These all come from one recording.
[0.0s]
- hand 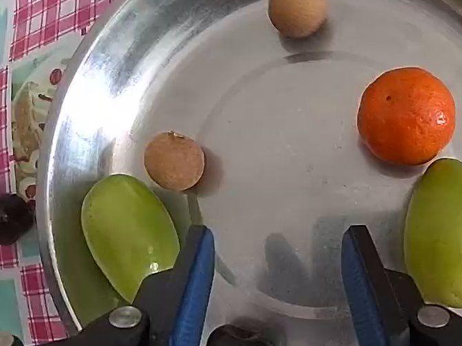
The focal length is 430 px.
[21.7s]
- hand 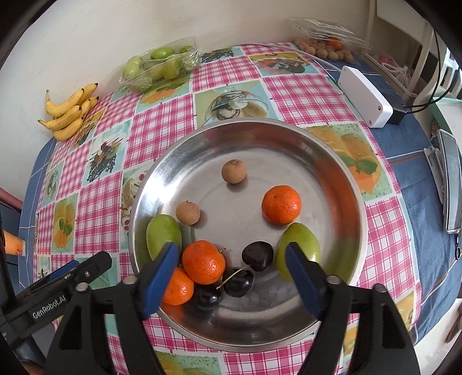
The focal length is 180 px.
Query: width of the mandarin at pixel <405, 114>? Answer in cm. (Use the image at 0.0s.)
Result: 3.6 cm
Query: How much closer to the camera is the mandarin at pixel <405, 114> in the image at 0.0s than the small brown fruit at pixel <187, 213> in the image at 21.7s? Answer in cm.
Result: 2.8 cm
